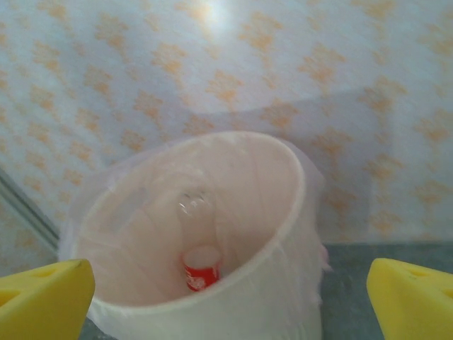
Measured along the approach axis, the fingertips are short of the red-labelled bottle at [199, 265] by 25.6 cm.
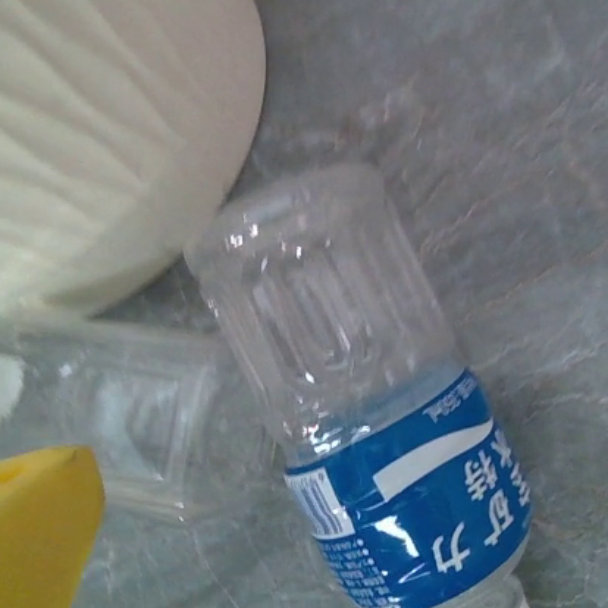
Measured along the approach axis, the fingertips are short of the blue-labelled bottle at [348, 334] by 5.7 cm.
